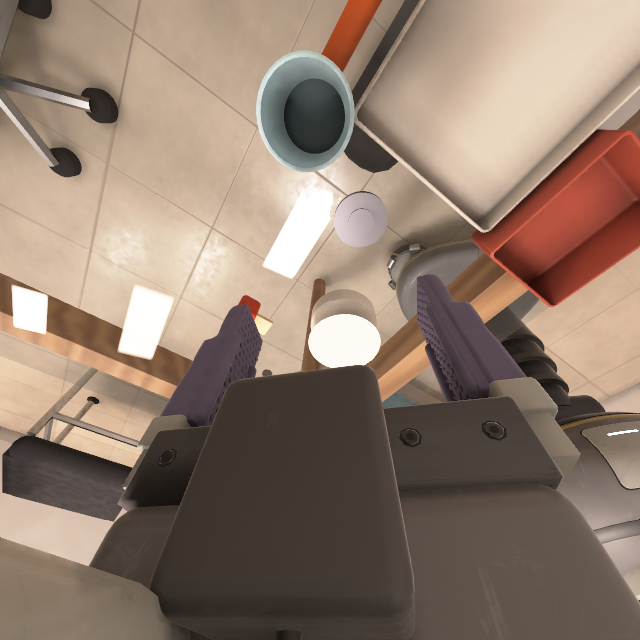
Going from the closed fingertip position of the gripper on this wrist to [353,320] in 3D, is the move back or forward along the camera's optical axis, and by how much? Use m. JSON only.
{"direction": "forward", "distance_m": 0.175}

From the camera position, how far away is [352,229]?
1.049ft

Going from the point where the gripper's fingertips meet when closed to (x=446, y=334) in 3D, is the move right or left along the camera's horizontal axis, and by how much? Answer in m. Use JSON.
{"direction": "right", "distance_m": 0.040}

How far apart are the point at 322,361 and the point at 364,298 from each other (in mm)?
100

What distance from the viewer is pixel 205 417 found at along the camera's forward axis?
0.10 metres

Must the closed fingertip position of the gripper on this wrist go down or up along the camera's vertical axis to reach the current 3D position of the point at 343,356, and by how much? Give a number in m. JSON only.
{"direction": "down", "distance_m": 0.052}

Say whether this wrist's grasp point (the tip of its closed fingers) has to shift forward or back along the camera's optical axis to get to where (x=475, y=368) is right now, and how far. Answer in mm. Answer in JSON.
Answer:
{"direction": "back", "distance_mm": 69}

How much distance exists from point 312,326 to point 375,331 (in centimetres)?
8.8

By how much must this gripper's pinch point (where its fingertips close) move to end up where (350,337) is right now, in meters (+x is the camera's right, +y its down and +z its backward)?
(0.030, 0.026, -0.190)

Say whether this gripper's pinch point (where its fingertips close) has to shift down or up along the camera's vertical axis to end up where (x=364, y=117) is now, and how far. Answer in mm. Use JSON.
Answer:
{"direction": "up", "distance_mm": 187}

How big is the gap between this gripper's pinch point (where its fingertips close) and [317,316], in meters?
0.21

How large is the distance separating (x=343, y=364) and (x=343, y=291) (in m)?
0.10

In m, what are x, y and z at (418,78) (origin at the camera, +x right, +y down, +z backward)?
(0.087, -0.213, -0.249)

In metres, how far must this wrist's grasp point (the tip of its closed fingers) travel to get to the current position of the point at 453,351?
0.07

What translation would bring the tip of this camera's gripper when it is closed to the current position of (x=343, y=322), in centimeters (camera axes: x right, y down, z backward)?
(2.1, 0.8, -17.7)

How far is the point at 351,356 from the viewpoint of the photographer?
0.37 meters

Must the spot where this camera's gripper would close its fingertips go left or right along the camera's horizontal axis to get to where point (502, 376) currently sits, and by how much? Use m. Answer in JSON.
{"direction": "right", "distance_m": 0.047}

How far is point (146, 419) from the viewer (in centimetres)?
190.1

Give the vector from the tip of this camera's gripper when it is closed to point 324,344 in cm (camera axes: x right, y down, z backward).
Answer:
(-0.2, 3.5, -19.8)

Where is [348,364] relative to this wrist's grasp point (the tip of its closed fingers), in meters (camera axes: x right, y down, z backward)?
(0.031, 0.064, -0.216)
